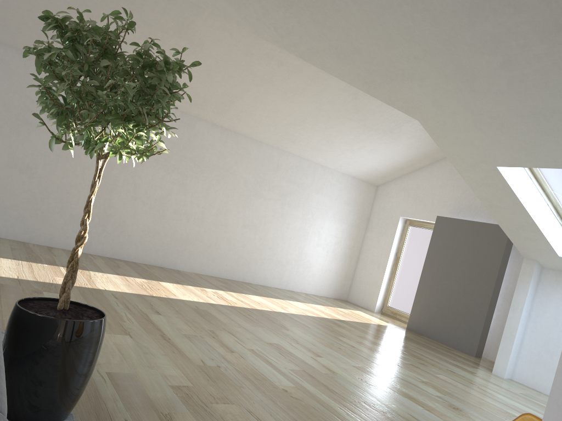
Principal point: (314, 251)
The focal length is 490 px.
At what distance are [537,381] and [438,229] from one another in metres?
3.44

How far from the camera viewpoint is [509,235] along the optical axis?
6.60 metres

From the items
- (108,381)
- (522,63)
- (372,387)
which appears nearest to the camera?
(108,381)

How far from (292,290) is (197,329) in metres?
5.53

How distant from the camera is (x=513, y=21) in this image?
3.54m

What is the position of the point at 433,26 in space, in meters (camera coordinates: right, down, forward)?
(0.98, -1.85, 4.02)

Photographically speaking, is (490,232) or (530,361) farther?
(490,232)

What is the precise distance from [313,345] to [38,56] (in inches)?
169

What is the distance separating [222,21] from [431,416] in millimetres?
5446

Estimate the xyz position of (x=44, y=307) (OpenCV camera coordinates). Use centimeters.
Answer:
(-132, 28, 238)

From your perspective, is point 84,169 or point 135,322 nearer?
point 135,322

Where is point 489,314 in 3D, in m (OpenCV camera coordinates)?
(2.90, 1.06, 8.09)

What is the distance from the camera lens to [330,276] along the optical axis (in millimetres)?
11010

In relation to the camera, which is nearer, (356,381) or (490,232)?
(356,381)

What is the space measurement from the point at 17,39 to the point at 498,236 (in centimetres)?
789

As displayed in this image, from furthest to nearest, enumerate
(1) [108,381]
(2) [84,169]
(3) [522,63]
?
(2) [84,169] > (3) [522,63] > (1) [108,381]

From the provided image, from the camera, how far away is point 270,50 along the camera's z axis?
693 cm

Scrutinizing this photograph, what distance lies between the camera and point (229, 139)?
914cm

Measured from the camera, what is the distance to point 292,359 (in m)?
4.83

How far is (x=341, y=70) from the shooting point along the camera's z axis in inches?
211

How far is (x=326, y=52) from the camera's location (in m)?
5.23

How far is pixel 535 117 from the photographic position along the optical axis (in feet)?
14.1

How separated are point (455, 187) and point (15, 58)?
767cm
